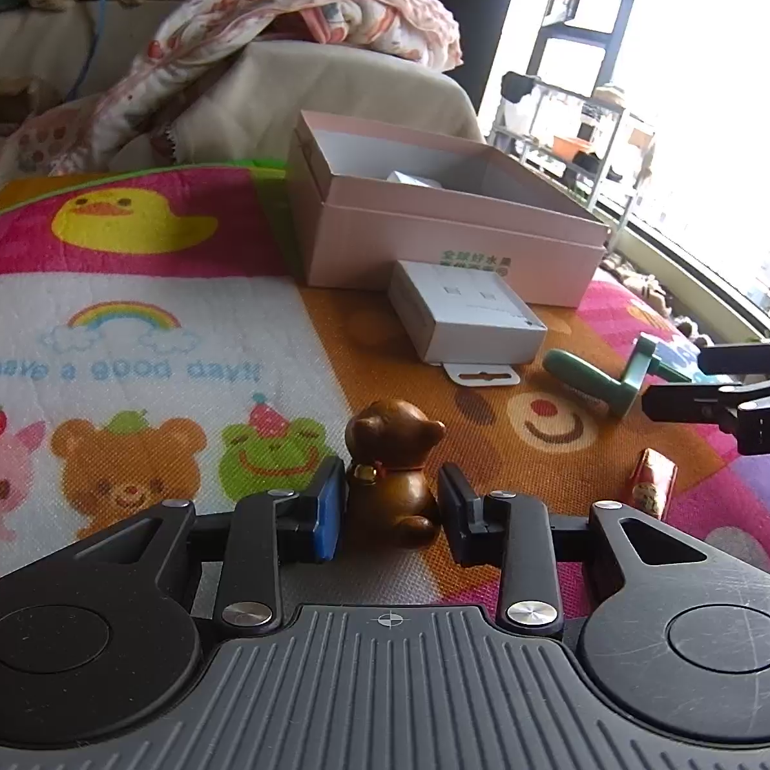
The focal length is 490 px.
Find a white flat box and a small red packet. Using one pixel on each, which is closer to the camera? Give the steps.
White flat box: pixel (465, 312), depth ≈ 23.5 cm
Small red packet: pixel (654, 483), depth ≈ 17.0 cm
Compare the depths: 17.0 < 23.5
Closer: small red packet
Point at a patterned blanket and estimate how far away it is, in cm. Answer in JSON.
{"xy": [310, 15], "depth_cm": 40.7}
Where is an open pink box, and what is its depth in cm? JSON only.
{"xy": [439, 234], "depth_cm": 26.8}
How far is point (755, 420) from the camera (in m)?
0.147
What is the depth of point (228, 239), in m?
0.295
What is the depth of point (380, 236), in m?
0.260
